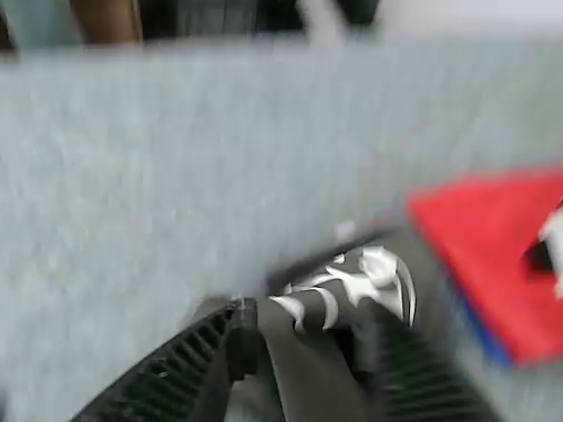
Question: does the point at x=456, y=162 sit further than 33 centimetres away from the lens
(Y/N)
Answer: Y.

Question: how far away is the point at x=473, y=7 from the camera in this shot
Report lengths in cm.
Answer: It's 92.6 centimetres away.

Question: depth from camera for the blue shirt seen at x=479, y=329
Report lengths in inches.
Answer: Roughly 14.4 inches.

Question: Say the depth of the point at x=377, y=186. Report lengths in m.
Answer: Depth: 0.426 metres.

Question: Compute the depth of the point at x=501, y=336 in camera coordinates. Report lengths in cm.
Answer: About 34.6 centimetres.

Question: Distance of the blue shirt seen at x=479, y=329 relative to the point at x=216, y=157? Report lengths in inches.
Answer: It's about 9.4 inches.

